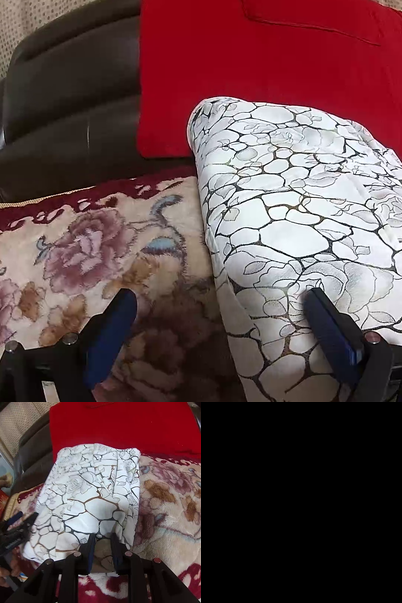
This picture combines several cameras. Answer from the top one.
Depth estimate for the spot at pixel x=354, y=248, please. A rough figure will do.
11 cm
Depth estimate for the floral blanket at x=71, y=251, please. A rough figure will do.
24 cm
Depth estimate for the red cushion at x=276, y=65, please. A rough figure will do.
38 cm
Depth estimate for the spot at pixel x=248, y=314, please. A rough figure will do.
10 cm
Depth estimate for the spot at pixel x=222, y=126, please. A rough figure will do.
22 cm
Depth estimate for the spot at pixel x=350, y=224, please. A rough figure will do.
12 cm
